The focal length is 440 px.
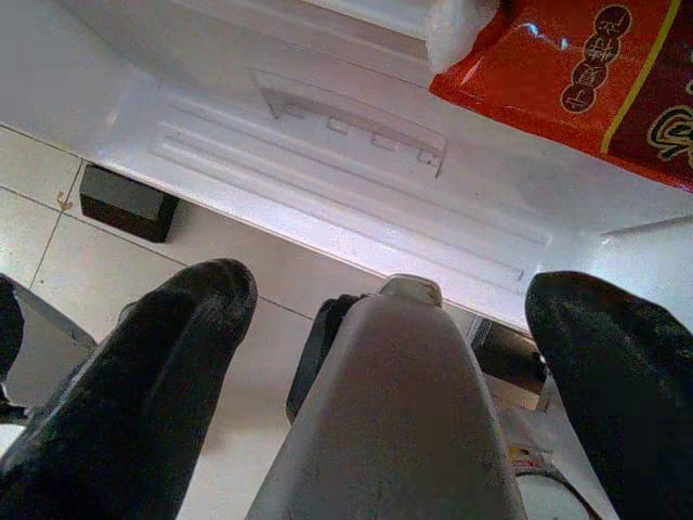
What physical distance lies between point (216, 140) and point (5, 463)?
404mm

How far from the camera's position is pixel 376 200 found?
40.5cm

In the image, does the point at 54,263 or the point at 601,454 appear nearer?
the point at 601,454

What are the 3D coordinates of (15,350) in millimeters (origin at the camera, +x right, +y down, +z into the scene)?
(-247, 73, 322)

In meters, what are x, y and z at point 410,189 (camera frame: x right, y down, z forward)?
(0.059, -0.059, 0.395)

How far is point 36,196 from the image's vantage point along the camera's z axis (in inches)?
24.95

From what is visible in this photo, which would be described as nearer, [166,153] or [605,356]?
[605,356]

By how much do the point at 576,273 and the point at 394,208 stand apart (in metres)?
0.315

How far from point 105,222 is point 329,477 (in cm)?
64.3

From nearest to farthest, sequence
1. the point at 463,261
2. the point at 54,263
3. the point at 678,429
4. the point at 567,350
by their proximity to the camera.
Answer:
the point at 678,429 → the point at 567,350 → the point at 463,261 → the point at 54,263

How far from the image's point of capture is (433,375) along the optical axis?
4.35 inches

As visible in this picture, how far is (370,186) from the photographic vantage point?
1.316 feet

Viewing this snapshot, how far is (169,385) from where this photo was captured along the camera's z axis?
0.218 ft

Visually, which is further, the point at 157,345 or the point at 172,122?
the point at 172,122

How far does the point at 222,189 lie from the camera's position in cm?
43.3

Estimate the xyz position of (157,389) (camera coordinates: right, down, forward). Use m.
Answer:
(-0.028, 0.020, 0.063)

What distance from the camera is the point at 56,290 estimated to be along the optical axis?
642 mm

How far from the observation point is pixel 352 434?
0.092 metres

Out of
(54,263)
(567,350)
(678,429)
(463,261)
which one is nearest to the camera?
(678,429)

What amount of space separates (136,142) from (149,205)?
13.0 cm

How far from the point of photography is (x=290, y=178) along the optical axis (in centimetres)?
41.1

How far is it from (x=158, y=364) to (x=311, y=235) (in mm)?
361
